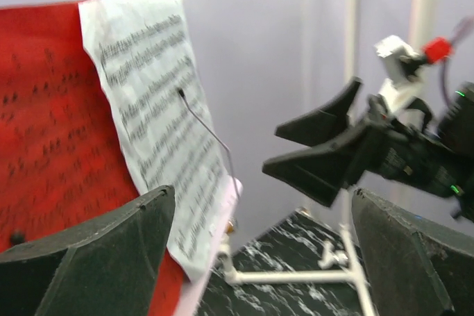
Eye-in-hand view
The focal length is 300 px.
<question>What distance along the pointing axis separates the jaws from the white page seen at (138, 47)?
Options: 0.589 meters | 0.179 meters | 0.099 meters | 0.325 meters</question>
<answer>0.179 meters</answer>
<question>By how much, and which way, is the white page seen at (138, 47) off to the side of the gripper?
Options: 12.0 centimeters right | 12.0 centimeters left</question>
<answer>12.0 centimeters left</answer>
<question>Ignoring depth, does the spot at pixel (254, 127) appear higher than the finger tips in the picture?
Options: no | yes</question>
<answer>yes</answer>
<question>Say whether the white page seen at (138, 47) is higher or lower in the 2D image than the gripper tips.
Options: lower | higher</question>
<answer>higher</answer>
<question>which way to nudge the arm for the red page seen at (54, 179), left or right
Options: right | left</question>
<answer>left</answer>
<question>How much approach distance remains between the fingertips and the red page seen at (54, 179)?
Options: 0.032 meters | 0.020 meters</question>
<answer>0.032 meters</answer>
